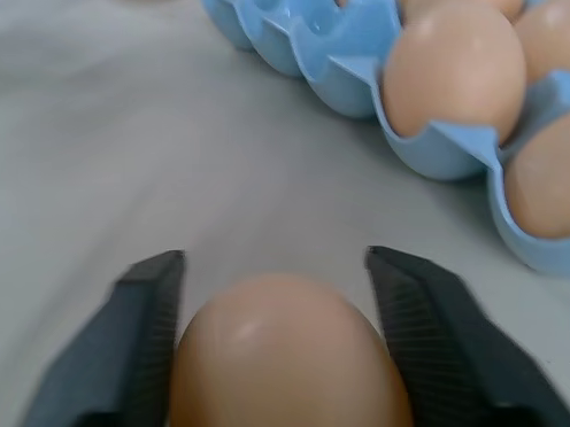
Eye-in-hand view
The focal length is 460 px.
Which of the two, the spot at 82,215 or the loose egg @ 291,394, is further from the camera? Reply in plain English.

Looking at the spot at 82,215 and the loose egg @ 291,394, the one further back is the spot at 82,215.

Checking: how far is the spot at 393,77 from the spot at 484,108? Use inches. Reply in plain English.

A straight line from the spot at 393,77 to the spot at 484,108 would be 1.1 inches long.

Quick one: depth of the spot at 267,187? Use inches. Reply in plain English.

Along the camera's viewing axis, the spot at 267,187 is 6.3 inches out.

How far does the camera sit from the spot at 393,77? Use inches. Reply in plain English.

The spot at 393,77 sits 5.7 inches from the camera.

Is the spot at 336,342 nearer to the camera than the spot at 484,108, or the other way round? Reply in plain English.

Of the spot at 484,108 and the spot at 336,342, the shallower in depth is the spot at 336,342.

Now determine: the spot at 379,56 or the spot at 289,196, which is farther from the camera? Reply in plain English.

Of the pair the spot at 379,56 and the spot at 289,196, the one farther out is the spot at 379,56.

